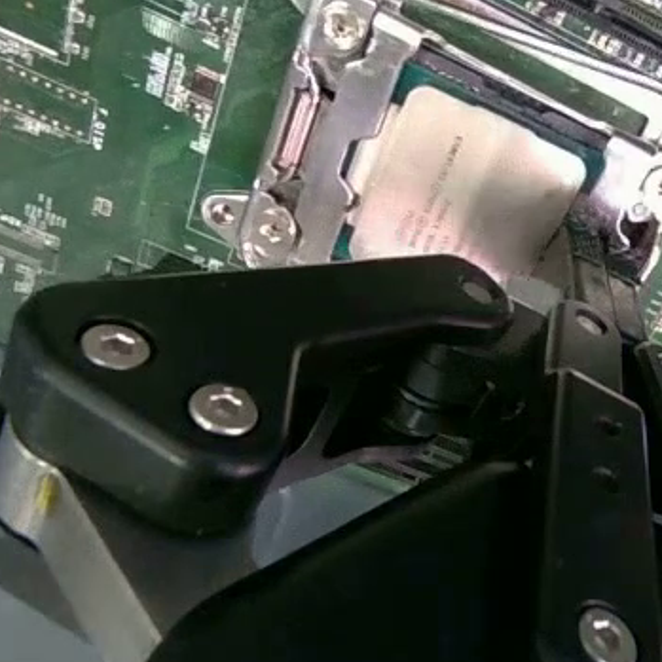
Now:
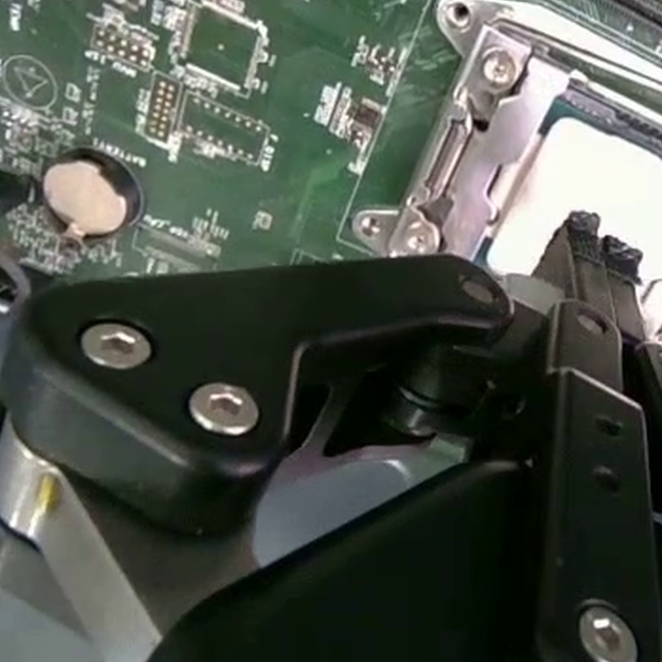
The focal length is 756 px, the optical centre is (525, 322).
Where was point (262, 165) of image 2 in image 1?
[94, 144]
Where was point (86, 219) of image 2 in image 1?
out of view
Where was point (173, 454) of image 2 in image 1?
on the gripper
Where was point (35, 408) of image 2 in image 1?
on the gripper
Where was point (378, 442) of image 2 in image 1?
on the gripper
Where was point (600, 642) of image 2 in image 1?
on the gripper
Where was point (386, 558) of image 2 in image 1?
on the gripper
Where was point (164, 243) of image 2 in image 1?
out of view
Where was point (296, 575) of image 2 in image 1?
on the gripper
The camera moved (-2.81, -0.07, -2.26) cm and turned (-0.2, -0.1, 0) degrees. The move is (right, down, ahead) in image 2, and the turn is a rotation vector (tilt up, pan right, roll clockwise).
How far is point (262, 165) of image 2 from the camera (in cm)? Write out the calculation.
Match in image 1: (94, 144)
Lens distortion: small
With the camera's turn undone = (94, 144) rotated by (0.2, 0.1, 0) degrees = (95, 141)
Parallax in x = 95 − 262 = -167 px
Pixels from centre = 95 − 525 = -430 px
Depth = (focal length × move right − pixels from centre × move ahead) / parallax = (756 × (-2.81) − (-430) × (-2.26)) / (-167) = (-2124.36 − 971.8) / (-167) = -3096.16 / (-167) = 18.5 cm
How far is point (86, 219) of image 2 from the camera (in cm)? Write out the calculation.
Match in image 1: out of view, so can't triangulate
Estimated depth ≈ 18.6 cm
